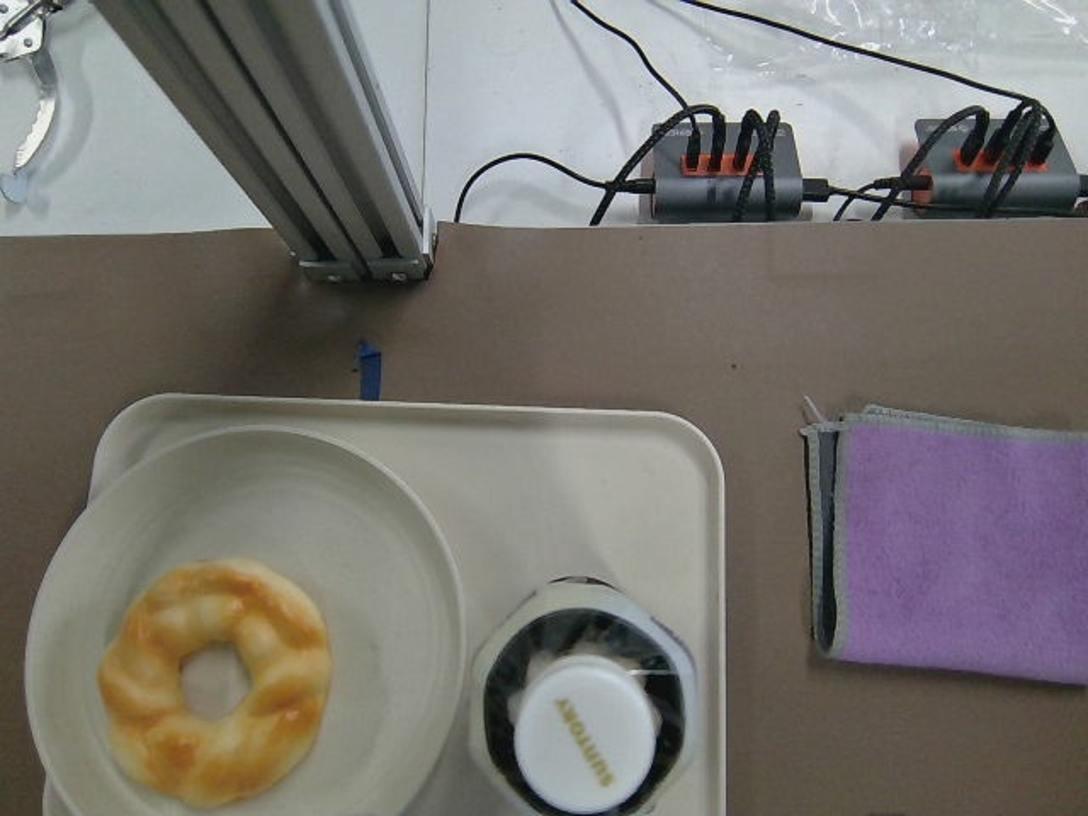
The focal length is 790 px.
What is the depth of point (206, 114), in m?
0.27
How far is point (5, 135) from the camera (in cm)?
55.8
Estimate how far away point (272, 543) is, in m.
0.38
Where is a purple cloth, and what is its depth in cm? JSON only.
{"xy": [952, 544], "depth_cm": 36.6}
